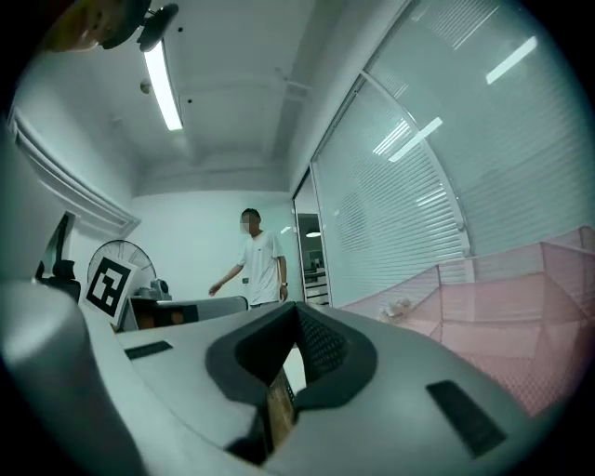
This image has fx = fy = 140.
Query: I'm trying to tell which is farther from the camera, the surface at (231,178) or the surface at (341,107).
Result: the surface at (231,178)
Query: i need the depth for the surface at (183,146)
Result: about 5.6 feet
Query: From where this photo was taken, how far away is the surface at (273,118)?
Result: about 5.7 feet
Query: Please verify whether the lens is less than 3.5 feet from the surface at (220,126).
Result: no
